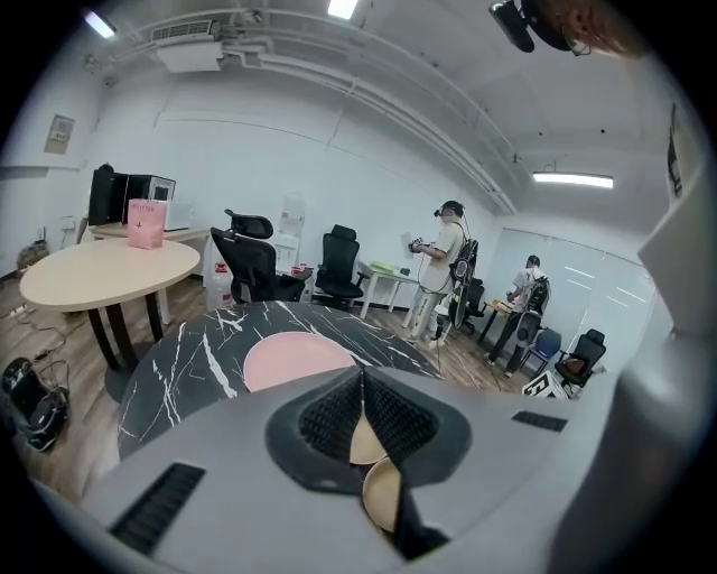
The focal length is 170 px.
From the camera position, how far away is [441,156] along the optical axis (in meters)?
2.290

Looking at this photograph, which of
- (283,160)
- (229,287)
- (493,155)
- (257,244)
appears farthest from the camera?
(493,155)

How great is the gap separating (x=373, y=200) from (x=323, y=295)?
149.2 centimetres

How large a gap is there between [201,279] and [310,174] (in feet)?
6.509

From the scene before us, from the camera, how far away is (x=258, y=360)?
1.049 feet

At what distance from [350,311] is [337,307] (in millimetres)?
180

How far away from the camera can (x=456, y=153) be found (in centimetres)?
187.2

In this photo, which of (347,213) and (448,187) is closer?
(347,213)

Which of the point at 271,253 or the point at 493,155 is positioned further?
the point at 493,155

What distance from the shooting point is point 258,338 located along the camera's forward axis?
413mm

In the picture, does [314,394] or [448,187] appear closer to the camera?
[314,394]

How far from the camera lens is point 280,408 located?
0.054 m

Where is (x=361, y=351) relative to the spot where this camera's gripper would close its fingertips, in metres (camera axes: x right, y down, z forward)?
(-0.001, 0.148, 0.392)

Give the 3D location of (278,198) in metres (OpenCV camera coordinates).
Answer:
(-0.958, -1.039, 1.771)

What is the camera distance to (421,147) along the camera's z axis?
2132 millimetres

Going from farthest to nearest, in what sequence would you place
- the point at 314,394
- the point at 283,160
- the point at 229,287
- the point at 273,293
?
the point at 283,160
the point at 229,287
the point at 273,293
the point at 314,394

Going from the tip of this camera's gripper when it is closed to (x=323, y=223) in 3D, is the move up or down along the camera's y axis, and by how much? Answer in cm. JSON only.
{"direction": "up", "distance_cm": 84.8}

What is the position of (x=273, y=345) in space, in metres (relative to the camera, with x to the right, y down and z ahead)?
(-0.211, 0.148, 0.381)

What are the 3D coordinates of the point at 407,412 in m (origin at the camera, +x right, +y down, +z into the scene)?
(0.021, 0.055, 0.063)

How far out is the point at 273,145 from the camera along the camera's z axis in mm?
1544

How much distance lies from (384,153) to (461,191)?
5.422ft

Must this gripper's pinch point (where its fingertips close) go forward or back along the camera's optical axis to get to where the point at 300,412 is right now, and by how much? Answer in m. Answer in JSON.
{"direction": "back", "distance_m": 0.057}

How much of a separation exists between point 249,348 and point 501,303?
343.0 centimetres

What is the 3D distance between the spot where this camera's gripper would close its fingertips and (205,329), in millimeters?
493

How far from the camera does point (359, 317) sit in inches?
28.30

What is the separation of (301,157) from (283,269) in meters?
1.390

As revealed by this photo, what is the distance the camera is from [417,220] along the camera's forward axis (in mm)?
2487
